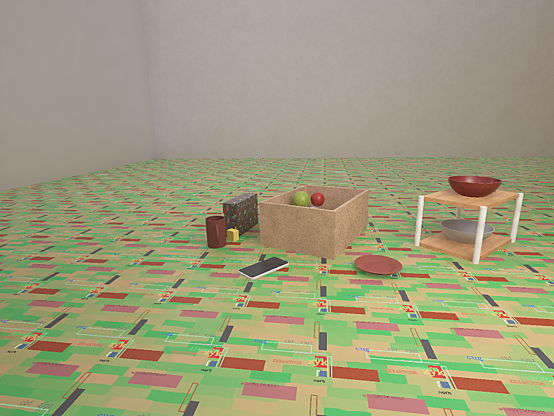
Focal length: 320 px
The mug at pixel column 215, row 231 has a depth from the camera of 119.9 cm.
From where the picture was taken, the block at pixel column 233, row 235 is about 127.3 cm away.
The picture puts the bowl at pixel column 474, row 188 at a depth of 108.3 cm.
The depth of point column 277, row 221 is 117.4 cm.
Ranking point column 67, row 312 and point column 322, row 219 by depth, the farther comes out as point column 322, row 219.
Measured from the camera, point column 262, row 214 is 120.1 cm away.
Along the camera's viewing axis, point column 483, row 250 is 110.8 cm out.
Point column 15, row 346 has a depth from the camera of 68.8 cm.
